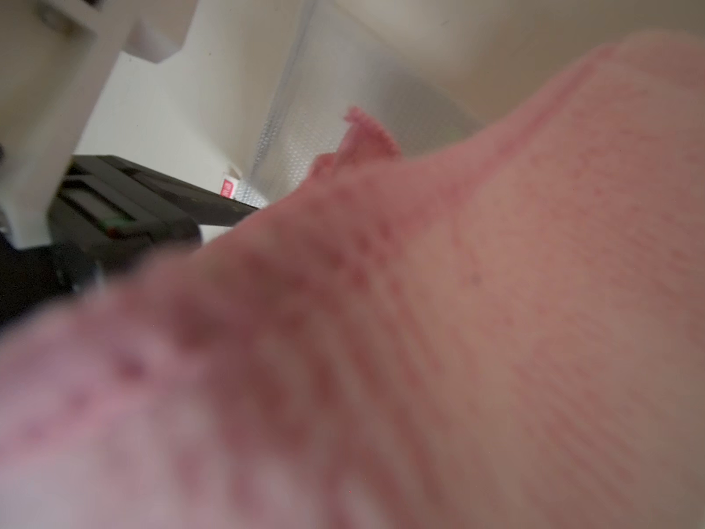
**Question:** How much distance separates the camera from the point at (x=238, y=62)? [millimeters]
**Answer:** 178 mm.

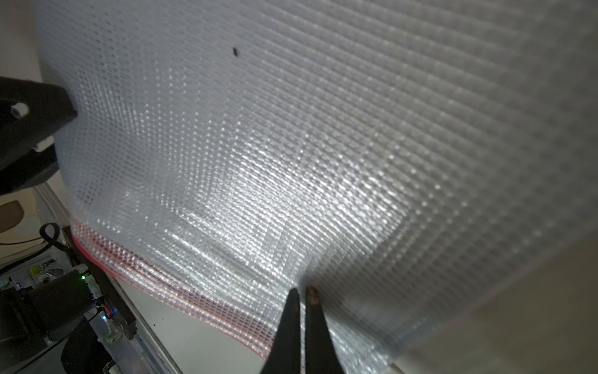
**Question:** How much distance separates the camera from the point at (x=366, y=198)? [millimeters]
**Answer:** 65 mm.

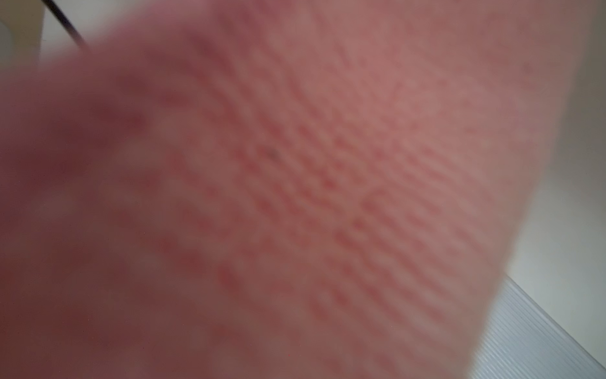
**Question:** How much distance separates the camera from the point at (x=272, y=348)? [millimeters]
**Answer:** 65 mm.

